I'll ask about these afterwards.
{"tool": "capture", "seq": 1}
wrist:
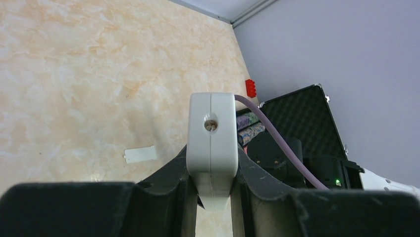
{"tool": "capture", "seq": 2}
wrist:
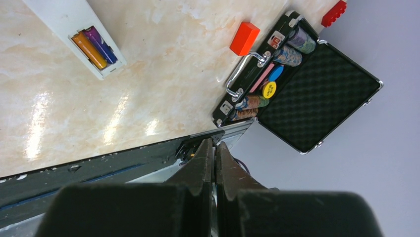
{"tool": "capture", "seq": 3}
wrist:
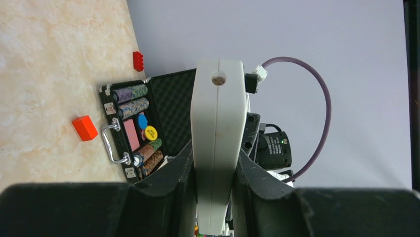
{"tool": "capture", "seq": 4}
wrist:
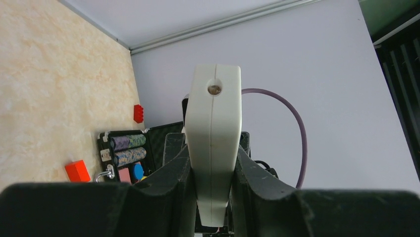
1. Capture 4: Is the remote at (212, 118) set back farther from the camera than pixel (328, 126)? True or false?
false
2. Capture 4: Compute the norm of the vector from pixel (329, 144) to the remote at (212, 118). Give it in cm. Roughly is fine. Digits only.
86
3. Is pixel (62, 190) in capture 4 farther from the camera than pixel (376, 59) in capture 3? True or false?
false
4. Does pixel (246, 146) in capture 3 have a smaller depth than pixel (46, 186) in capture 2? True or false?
true
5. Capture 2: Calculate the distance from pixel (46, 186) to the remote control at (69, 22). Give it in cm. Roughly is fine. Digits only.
27
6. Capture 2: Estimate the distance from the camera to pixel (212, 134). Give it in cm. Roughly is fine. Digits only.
64
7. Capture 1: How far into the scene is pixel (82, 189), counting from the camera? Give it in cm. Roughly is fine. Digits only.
3
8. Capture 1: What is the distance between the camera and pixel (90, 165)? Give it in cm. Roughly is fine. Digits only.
32
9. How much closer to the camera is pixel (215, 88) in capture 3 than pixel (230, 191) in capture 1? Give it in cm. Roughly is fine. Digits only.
3
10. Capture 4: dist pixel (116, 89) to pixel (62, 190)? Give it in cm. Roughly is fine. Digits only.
75
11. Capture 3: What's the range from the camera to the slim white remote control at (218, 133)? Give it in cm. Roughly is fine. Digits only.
8
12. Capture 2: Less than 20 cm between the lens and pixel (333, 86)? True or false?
false
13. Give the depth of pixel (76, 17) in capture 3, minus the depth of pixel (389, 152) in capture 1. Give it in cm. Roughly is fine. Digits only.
-17
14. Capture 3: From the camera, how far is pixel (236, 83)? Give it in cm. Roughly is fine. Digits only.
9
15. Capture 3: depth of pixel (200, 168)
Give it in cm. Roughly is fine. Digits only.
10
